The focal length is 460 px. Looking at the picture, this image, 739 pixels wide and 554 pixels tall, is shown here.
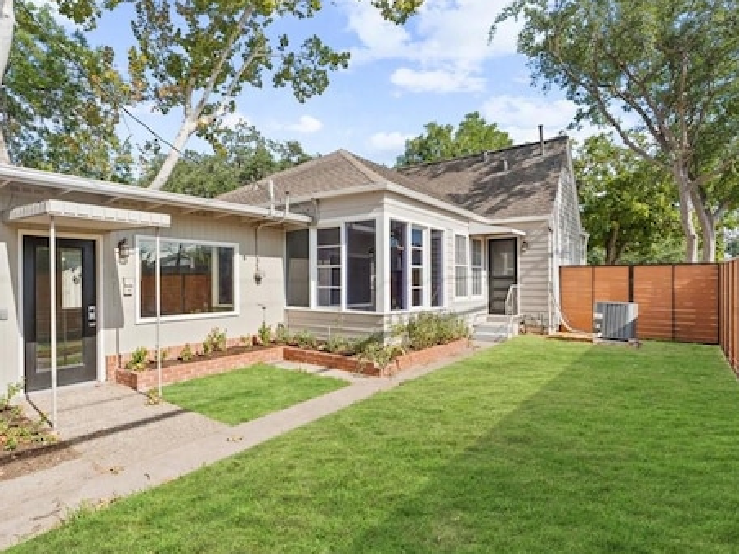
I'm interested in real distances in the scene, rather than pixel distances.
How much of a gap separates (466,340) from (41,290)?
841 centimetres

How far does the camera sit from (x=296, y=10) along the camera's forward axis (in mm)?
14949

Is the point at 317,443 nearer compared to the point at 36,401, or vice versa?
the point at 317,443

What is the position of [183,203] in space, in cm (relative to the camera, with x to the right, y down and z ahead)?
(-312, -123, 750)

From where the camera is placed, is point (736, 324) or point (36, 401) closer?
point (36, 401)

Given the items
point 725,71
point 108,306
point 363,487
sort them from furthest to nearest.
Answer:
1. point 725,71
2. point 108,306
3. point 363,487

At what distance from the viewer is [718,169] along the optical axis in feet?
52.9

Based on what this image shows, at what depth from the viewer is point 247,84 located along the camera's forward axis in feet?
54.8

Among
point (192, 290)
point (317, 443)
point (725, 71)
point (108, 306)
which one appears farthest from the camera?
point (725, 71)

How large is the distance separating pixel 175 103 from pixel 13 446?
45.5 feet

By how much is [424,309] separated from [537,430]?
5016 millimetres

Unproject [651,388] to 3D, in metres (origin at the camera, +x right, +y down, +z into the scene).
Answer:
(4.19, 1.67, 7.23)

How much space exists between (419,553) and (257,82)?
17.2m

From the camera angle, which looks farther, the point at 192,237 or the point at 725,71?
the point at 725,71

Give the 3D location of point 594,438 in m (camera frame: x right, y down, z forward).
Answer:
(2.32, 1.69, 4.98)

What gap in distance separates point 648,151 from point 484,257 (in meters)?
10.9

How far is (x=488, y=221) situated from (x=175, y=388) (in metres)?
9.75

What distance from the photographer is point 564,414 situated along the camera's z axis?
5819mm

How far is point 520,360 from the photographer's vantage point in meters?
9.39

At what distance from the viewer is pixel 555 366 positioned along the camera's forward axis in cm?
873

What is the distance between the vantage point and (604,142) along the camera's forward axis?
24.8 m

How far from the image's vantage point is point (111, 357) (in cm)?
716

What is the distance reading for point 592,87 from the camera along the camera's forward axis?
17248mm
